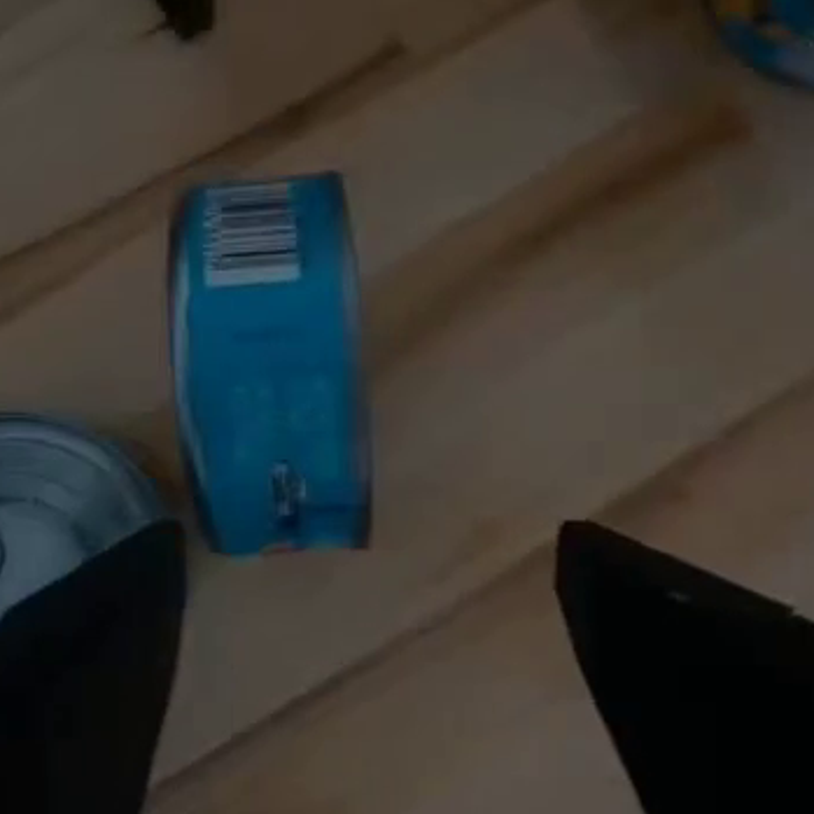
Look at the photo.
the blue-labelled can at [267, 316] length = 6.4 centimetres
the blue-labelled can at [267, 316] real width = 3.1 centimetres
